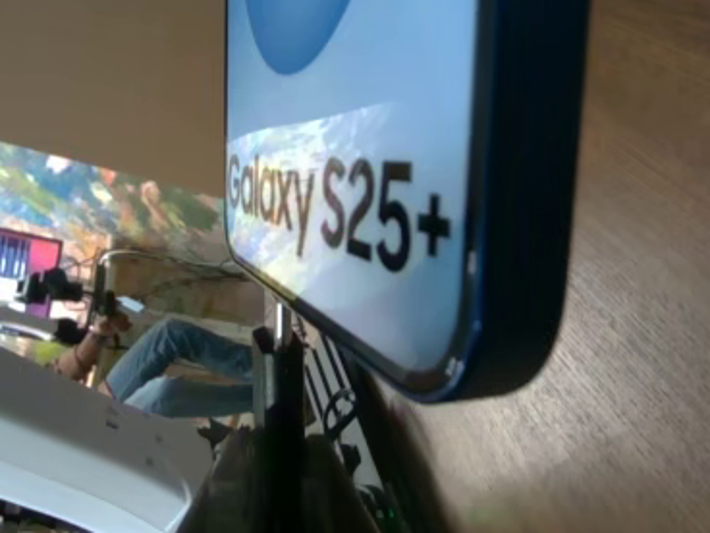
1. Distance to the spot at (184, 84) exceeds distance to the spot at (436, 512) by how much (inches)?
13.4
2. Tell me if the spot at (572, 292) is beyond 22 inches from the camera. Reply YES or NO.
NO
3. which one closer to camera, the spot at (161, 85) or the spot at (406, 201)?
spot at (406, 201)
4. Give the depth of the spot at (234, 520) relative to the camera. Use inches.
2.6
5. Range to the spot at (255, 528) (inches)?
2.6
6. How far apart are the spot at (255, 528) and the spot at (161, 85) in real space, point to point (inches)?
30.3
